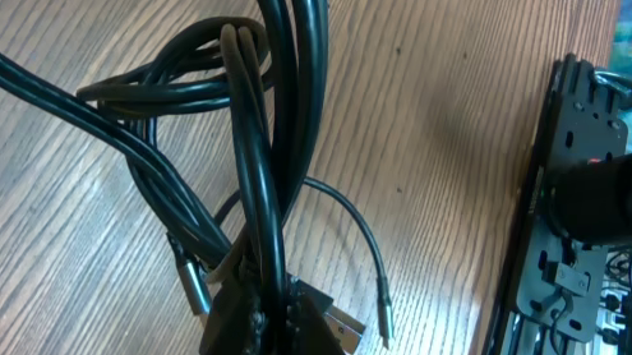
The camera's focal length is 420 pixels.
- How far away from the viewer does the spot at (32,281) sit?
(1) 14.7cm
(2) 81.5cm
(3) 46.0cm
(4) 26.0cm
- 4
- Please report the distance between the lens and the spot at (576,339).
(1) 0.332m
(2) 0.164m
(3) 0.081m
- 1
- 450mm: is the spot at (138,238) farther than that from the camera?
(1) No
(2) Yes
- 1
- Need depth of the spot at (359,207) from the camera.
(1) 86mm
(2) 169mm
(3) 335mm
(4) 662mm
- 3
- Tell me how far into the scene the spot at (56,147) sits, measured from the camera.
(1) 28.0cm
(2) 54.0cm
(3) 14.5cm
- 1
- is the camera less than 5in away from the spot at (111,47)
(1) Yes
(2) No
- 2
